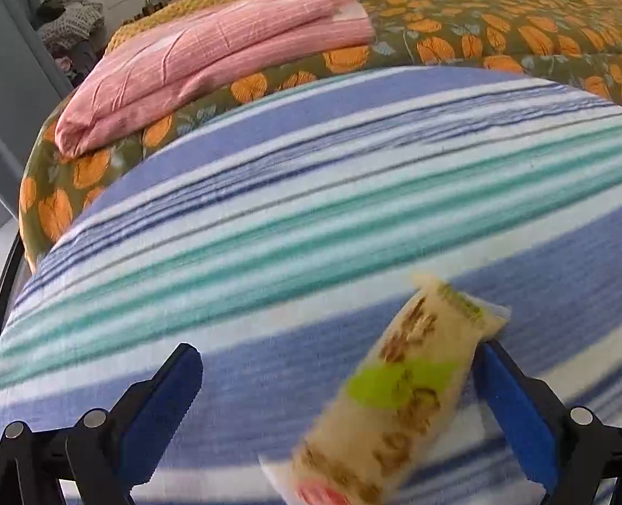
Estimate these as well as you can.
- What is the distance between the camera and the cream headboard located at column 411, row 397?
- There isn't a cream headboard in this view.
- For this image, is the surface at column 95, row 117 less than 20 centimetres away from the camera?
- no
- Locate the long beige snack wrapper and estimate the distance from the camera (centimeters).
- column 394, row 410, 8.7 centimetres
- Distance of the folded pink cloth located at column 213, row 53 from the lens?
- It's roughly 26.6 centimetres from the lens.
